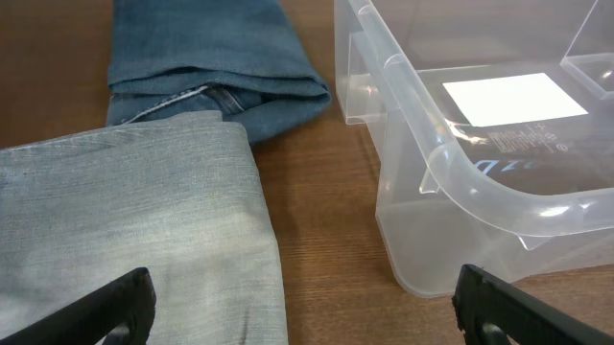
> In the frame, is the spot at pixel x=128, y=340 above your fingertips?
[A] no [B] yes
[A] no
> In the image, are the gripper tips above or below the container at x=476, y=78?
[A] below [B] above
[A] below
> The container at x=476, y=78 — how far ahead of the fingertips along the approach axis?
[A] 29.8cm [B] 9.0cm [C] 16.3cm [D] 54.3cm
[A] 29.8cm
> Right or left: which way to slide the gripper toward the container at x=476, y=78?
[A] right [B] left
[A] right
